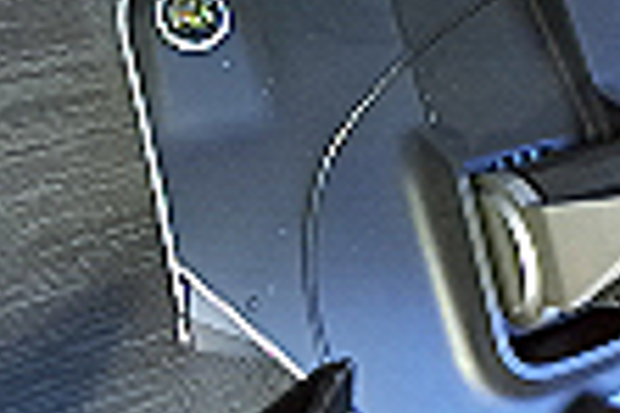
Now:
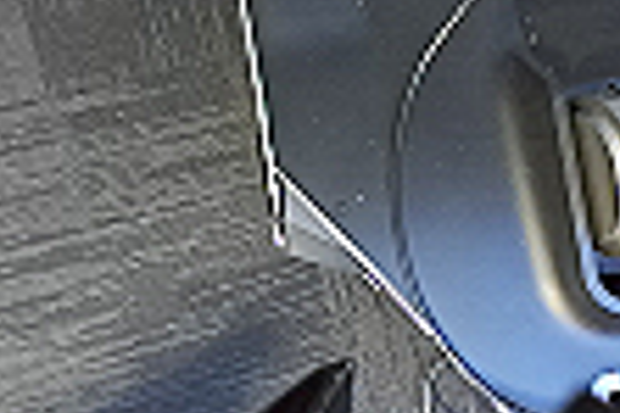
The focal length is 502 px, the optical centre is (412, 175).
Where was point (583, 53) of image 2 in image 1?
[481, 128]
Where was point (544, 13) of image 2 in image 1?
[443, 91]
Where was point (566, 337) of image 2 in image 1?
[485, 407]
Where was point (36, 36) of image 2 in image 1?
out of view
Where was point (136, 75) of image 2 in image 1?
[7, 153]
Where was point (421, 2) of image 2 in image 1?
[326, 88]
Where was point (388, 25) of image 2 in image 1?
[294, 111]
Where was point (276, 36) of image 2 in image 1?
[176, 126]
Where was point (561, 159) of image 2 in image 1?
[467, 233]
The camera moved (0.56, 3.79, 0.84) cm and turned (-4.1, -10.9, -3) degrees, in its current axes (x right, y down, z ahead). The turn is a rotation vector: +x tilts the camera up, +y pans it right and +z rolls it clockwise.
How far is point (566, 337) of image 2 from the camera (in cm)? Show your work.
Same point in image 1: (485, 407)
Lens distortion: small
Without the rotation = (485, 407) rotated by (4.1, 10.9, 3) degrees = (571, 380)
Parallax in y = 380 − 337 = 43 px
Pixels from centre = 380 − 175 = 205 px
Depth = (focal length × move down − pixels from centre × move ahead) ÷ parallax = (502 × 3.79 − 205 × 0.84) ÷ 43 = (1902.58 − 172.2) ÷ 43 = 1730.38 ÷ 43 = 40.2 cm
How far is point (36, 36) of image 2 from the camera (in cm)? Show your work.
Same point in image 1: out of view, so can't triangulate
Depth by eye ≈ 62.2 cm
